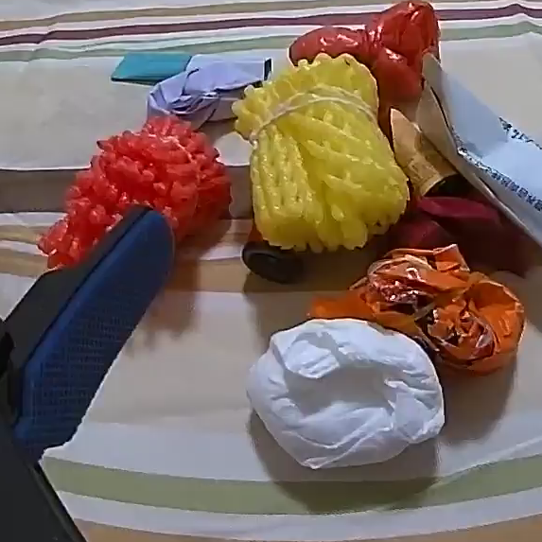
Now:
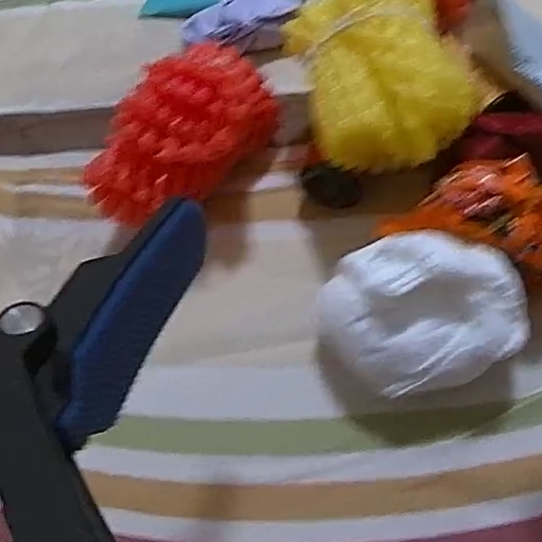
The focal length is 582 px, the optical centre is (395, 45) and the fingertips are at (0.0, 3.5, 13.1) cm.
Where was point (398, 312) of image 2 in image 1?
[316, 394]
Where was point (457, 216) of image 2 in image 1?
[380, 304]
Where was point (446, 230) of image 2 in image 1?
[367, 318]
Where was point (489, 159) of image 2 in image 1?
[420, 247]
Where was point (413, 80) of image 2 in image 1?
[344, 171]
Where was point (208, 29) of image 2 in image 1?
[171, 99]
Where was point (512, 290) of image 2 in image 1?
[428, 379]
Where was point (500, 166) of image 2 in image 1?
[429, 255]
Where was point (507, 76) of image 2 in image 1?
[451, 159]
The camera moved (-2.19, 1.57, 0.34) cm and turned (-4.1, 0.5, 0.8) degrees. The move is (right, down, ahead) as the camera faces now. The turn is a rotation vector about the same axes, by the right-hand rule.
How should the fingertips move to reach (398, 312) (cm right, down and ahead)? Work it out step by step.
In image 1: (316, 394)
Lens distortion: too large to triangulate
Estimated depth ≈ 13.8 cm
Right of the camera ≈ 0.1 cm
Down from the camera ≈ 6.9 cm
From the fingertips = (right, down, depth) - fingertips = (0.1, 6.9, 13.8) - (0.0, 3.5, 13.1) = (0.1, 3.4, 0.7) cm
Is that point where the fingertips would close? no
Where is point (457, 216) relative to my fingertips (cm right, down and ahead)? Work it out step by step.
In image 1: (380, 304)
Lens distortion: large, but it has little effect on this depth
Corrected for the turn = (380, 304) rotated by (4.1, -0.5, -0.8) degrees = (379, 256)
Disparity in x = 379 - 457 = -78 px
Pixels from centre = 379 - 395 = -16 px
Depth = (focal length · move right - pixels from centre · move ahead) / disparity = (582 · (-2.19) - (-16) · 0.34) / (-78) = (-1274.58 - (-5.44)) / (-78) = -1269.14 / (-78) = 16.3 cm
Right of the camera ≈ 1.8 cm
Down from the camera ≈ 4.9 cm
From the fingertips = (right, down, depth) - fingertips = (1.8, 4.9, 16.3) - (0.0, 3.5, 13.1) = (1.8, 1.4, 3.2) cm
Is that point where the fingertips would close? no
